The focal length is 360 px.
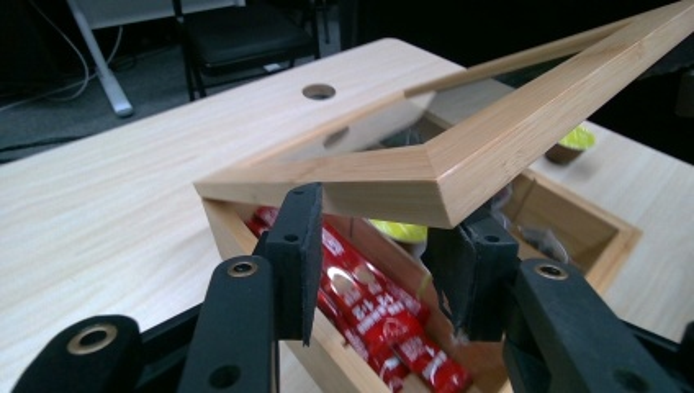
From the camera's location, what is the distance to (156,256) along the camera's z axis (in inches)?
12.16

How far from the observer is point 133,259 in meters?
0.306

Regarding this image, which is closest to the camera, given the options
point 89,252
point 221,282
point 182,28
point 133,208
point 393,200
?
point 221,282

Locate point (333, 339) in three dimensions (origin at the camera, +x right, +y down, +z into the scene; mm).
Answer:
(-7, 76, 189)

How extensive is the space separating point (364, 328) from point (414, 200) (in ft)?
0.494

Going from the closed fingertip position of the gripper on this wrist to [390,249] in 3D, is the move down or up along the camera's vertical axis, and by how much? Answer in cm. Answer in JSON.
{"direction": "down", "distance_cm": 2.8}

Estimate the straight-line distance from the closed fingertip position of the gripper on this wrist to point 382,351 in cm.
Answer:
12.8

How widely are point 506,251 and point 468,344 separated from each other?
0.562ft

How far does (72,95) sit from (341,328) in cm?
194.0

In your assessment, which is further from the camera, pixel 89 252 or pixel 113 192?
pixel 113 192

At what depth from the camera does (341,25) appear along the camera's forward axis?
5.468 ft

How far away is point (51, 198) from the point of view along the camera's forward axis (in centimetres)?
35.1

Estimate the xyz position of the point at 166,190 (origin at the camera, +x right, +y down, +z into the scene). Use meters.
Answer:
(-0.187, -0.006, 0.366)

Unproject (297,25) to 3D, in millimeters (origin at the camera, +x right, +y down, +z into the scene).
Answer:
(-178, -612, 1265)

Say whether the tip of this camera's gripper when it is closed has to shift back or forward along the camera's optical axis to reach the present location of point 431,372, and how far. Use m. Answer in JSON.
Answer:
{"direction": "forward", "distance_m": 0.105}

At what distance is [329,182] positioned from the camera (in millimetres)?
116

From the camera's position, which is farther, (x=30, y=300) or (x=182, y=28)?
(x=182, y=28)

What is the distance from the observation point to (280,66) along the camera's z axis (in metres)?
1.633

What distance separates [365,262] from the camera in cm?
25.8

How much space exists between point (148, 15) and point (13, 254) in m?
1.784

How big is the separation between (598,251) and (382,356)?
185 mm

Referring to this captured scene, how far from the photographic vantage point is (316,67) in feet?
1.905

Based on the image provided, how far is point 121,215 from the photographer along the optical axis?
341mm

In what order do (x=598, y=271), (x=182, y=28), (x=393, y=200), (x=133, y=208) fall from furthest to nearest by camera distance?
(x=182, y=28) > (x=133, y=208) > (x=598, y=271) > (x=393, y=200)

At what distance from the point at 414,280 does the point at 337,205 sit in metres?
0.136

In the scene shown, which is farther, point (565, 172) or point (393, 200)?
point (565, 172)

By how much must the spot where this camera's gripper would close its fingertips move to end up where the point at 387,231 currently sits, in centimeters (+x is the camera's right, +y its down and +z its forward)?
(1.8, 1.6, 12.9)
